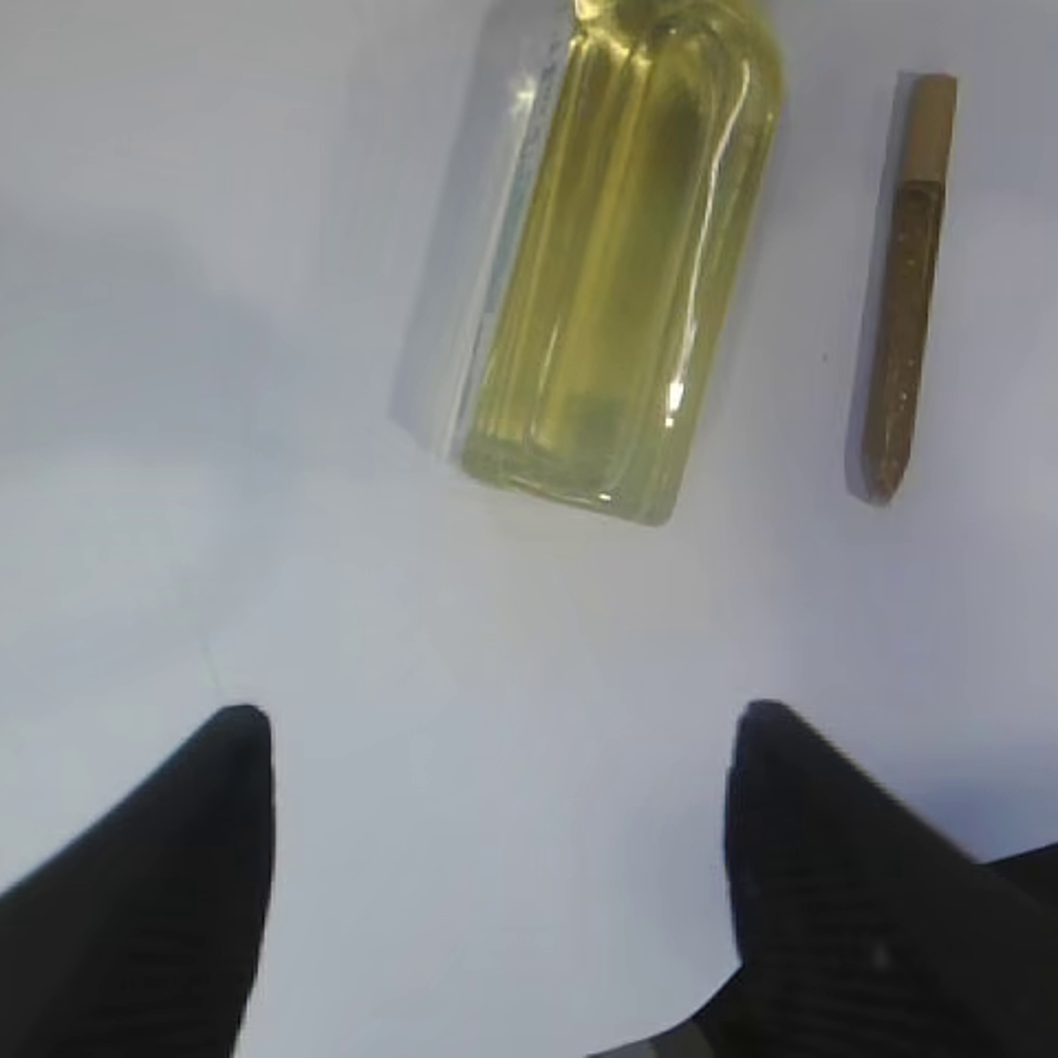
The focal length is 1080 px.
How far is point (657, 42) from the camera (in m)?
0.29
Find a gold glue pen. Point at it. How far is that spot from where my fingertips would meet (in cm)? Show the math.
Where the fingertips would meet: pixel (501, 779), depth ≈ 12.0 cm
Gold glue pen: pixel (904, 274), depth ≈ 33.0 cm
Forward = object depth - fingertip depth = 33.0 - 12.0 = 21.0 cm
Right of the fingertips ≈ 12.6 cm
Down from the fingertips ≈ -9.8 cm
Total distance = √(forward² + right² + down²) = √(21.0² + 12.6² + (-9.8)²) = 26.4 cm
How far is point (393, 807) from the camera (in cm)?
33.8
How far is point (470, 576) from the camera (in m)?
0.34
